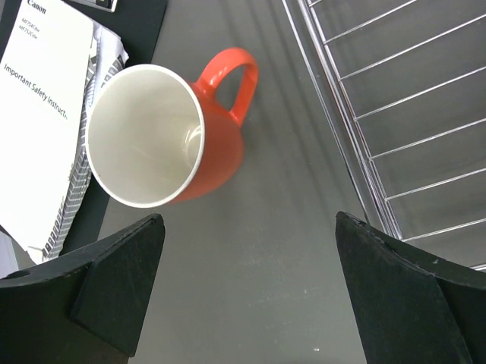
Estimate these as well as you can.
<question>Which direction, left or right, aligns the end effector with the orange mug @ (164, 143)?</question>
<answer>Left.</answer>
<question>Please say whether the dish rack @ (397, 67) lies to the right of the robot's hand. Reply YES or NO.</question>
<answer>YES.</answer>
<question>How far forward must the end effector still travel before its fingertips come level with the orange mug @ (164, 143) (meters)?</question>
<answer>About 0.101 meters.</answer>
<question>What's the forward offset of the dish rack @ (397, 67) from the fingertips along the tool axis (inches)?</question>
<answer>About 5.0 inches.</answer>
